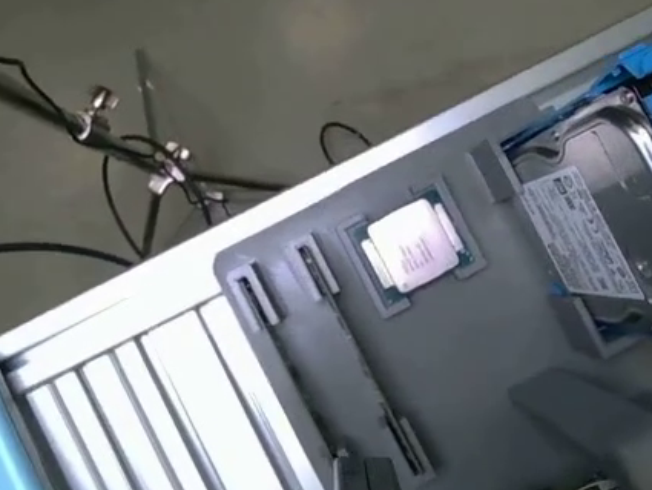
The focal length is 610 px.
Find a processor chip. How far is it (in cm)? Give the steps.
Pixel: (413, 248)
Opposite edges: (374, 265), (452, 226)
Size in the image = √((452 - 374)² + (265 - 226)²) = 87 px
True size ≈ 4.8 cm
Depth = focal length × true size / size in the image = 610 × 4.8 / 87 = 33.7 cm
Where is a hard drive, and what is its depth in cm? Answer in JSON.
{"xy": [608, 205], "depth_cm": 23.5}
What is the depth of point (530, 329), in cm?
34.0
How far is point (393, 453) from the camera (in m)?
0.331
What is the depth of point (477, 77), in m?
1.217
